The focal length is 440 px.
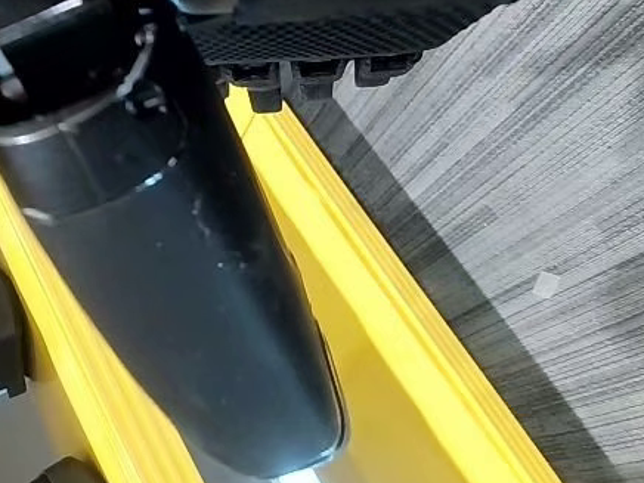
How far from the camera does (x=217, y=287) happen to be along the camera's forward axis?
0.06 m

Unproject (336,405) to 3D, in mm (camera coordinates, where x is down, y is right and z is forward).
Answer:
(34, 3, 96)

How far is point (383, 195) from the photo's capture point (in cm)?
88.7

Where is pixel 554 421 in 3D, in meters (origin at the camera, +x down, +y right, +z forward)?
(0.290, 0.372, 0.792)

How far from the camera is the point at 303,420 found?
0.09 m

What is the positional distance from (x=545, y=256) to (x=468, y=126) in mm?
232

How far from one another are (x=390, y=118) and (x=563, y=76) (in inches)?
10.98

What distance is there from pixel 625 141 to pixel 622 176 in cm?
4.6

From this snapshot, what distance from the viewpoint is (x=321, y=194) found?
2.280 feet

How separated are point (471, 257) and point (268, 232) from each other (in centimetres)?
78.2

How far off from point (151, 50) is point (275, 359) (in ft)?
0.17

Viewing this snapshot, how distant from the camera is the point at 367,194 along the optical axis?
910mm

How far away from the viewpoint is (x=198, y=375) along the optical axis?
2.89 inches

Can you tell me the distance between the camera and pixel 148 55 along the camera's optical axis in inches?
1.85

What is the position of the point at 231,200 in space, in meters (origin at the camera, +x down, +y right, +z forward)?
(-0.006, -0.013, 0.061)

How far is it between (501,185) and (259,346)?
0.73 m

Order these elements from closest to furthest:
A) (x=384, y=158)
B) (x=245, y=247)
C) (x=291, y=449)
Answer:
(x=245, y=247) → (x=291, y=449) → (x=384, y=158)

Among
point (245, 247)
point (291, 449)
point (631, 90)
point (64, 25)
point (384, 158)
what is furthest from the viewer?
point (384, 158)

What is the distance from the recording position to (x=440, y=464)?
0.68 metres

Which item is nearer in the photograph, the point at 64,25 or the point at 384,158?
the point at 64,25

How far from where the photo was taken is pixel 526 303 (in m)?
0.77

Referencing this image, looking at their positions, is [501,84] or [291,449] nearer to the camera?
[291,449]

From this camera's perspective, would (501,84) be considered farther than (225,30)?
Yes
